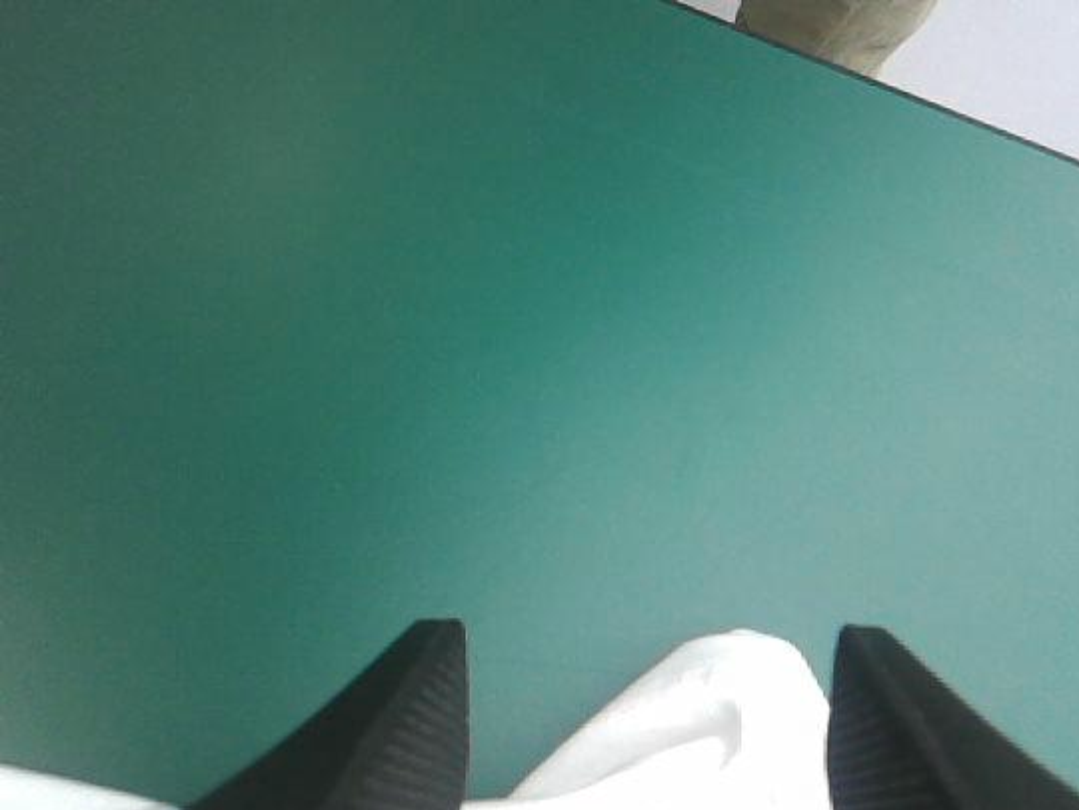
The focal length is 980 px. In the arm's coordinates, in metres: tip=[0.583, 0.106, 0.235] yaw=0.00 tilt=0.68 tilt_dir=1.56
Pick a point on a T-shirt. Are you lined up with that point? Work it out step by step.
T-shirt: pixel (680, 803)
Where the gripper would land if lowered vertically: (633, 727)
Offset right in the image ≈ 0.014 m
Offset up in the image ≈ -0.020 m
Image right, in the arm's axes = (cos(yaw), sin(yaw)) = (cos(0.00), sin(0.00)) = (1.000, 0.000)
Image up, in the arm's axes = (-sin(yaw), cos(yaw)) = (0.000, 1.000)
Move = offset right * image right + offset up * image up = 0.014 * (1.000, 0.000) + (-0.020) * (0.000, 1.000) = (0.014, -0.020) m
New position = tip + move = (0.583, 0.106) + (0.014, -0.020) = (0.597, 0.086) m
Distance to move = sqrt(0.014^2 + (-0.020)^2) = 0.024 m
Lined up (within 0.02 m)? 0.024 >= 0.02, so no
